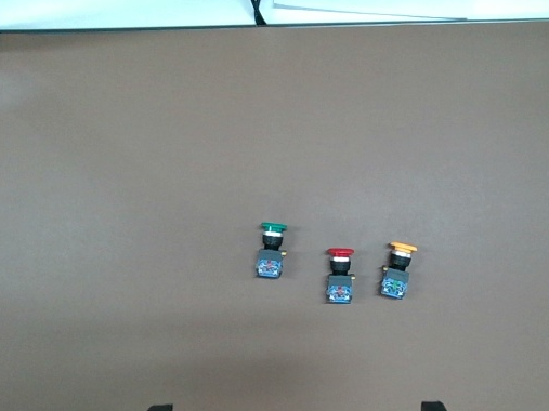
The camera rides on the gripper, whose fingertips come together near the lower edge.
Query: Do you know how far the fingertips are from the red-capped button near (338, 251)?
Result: Around 0.441 meters to the red-capped button near (338, 251).
